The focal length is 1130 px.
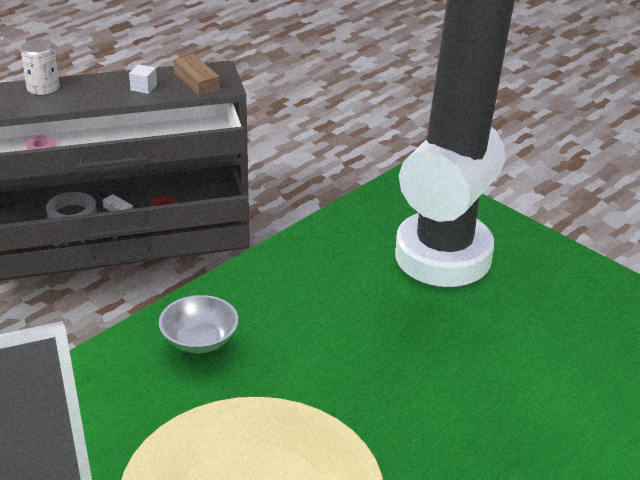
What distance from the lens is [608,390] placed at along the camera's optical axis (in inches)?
45.41

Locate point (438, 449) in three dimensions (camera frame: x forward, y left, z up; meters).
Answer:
(1.083, -0.113, -0.200)

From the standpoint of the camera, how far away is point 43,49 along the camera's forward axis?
254.6 cm

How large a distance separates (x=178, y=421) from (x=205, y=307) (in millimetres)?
171

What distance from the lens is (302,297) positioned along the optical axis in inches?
49.74

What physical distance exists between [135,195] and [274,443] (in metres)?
1.72

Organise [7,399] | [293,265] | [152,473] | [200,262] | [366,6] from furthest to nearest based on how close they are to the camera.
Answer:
[366,6], [200,262], [293,265], [152,473], [7,399]

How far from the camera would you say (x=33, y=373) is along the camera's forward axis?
904 millimetres

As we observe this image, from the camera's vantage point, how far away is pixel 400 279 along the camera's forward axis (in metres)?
1.29

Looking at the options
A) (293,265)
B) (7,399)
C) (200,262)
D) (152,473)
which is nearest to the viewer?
(7,399)

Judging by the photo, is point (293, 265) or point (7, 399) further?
point (293, 265)

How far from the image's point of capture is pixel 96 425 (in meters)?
1.10

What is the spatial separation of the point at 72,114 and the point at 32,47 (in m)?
0.18

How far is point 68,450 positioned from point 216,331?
297 millimetres

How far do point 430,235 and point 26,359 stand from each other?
528 mm

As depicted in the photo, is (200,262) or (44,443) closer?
(44,443)

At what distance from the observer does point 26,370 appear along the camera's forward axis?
0.90 m

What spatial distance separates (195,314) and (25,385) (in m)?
0.33

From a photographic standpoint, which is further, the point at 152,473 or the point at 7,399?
the point at 152,473

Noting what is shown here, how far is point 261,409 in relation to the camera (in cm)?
110.0

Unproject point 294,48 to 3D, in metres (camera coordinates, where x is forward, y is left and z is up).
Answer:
(3.785, 0.085, 0.640)

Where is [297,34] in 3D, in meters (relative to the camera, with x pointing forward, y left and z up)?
(3.870, 0.077, 0.702)

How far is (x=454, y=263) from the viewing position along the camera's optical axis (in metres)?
1.26
